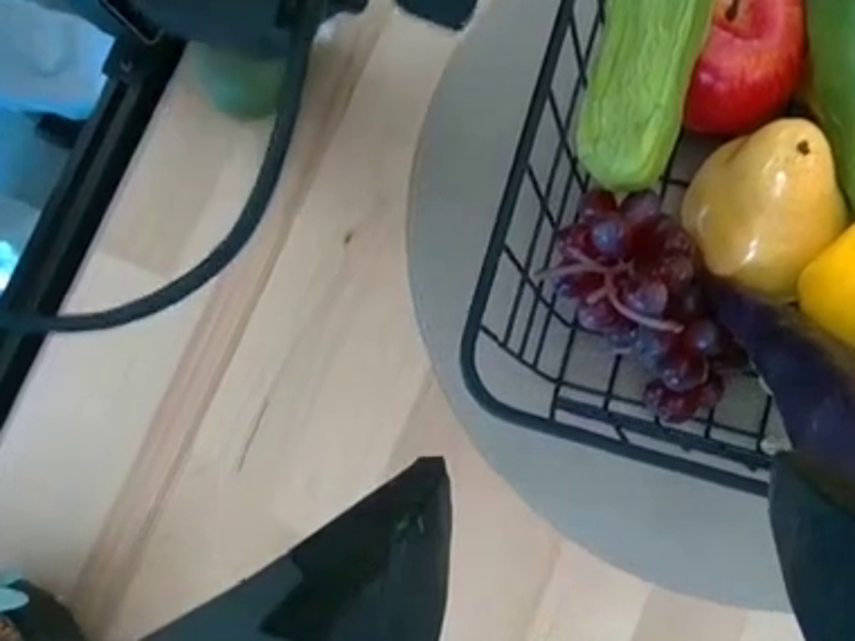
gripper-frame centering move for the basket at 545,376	Left: 0.003 meters and down: 0.070 meters
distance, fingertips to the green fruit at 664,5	0.229 meters
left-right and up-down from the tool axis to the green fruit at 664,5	Right: 0.040 meters and up: 0.090 meters
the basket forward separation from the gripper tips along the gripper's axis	0.235 meters
